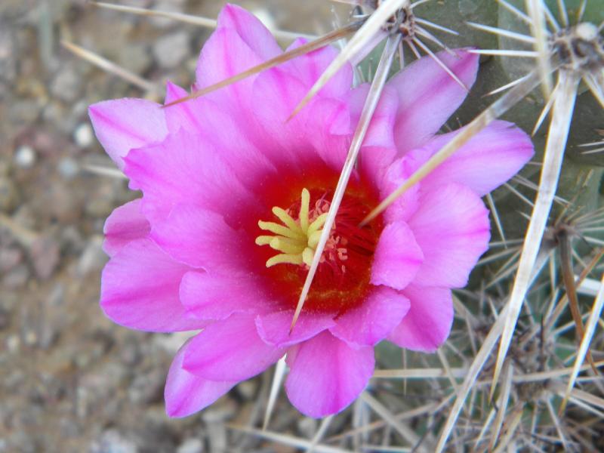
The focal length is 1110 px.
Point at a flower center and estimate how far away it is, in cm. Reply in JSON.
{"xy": [335, 256], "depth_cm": 19.1}
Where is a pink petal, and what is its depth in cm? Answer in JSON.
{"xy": [185, 177], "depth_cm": 17.1}
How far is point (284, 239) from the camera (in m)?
0.185
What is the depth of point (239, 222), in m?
0.188
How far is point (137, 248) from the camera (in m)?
0.170
